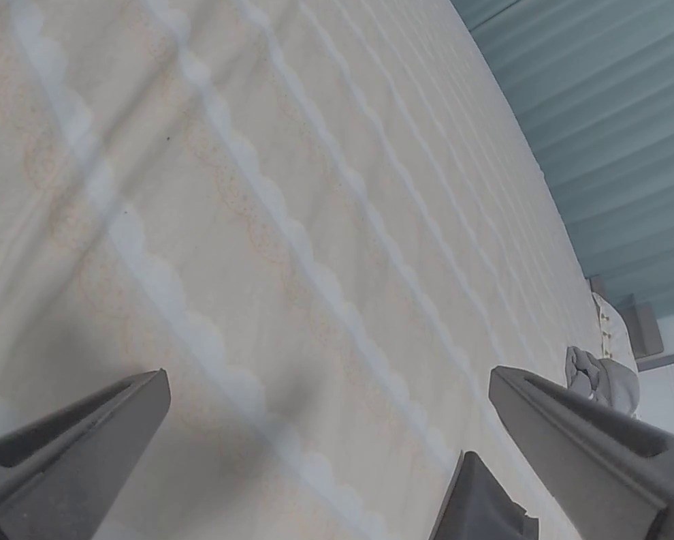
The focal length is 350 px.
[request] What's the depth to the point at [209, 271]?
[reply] 14.9 cm.
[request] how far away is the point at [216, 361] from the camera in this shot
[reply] 14.2 cm.
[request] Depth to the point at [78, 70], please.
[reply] 11.4 cm.
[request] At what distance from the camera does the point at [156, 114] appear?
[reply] 14.1 cm.
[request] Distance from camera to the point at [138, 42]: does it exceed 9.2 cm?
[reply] Yes.
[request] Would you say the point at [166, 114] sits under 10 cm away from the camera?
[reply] No.
